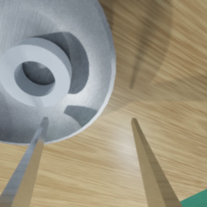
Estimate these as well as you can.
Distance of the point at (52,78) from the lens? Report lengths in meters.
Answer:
0.141 m.
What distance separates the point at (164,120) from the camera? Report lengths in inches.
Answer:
About 7.7 in.
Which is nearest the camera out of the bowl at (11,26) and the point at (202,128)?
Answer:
Looks like the bowl at (11,26).
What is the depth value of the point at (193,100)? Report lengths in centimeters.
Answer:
That's 17.9 cm.
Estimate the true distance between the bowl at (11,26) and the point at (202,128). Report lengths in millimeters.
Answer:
About 240 mm.
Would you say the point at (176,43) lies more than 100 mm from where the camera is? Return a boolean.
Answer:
true
